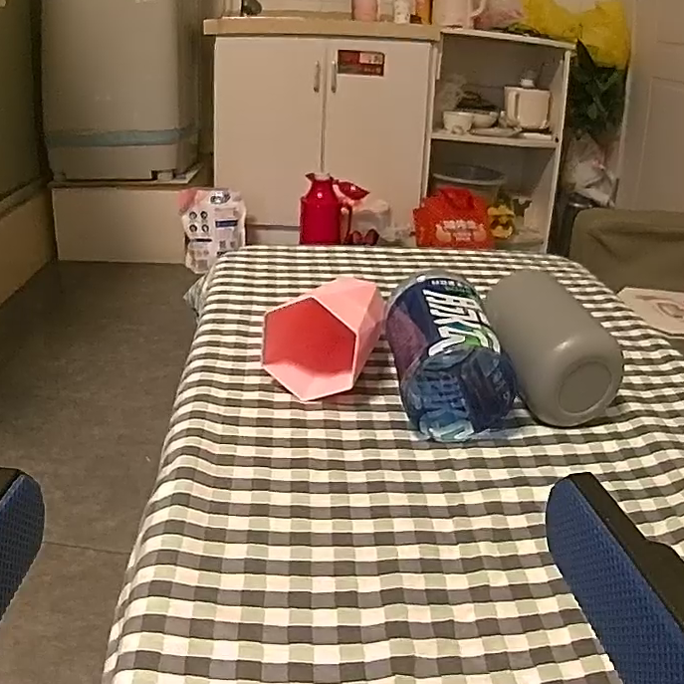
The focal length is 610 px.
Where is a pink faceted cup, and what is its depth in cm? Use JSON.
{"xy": [320, 335], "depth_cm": 38.3}
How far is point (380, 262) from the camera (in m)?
0.621
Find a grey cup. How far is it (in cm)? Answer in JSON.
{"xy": [556, 345], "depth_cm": 34.1}
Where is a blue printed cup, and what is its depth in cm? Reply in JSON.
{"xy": [450, 357], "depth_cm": 32.3}
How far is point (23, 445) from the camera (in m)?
1.118
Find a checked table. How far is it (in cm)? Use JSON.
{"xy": [365, 616], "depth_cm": 23.5}
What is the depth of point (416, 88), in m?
1.882
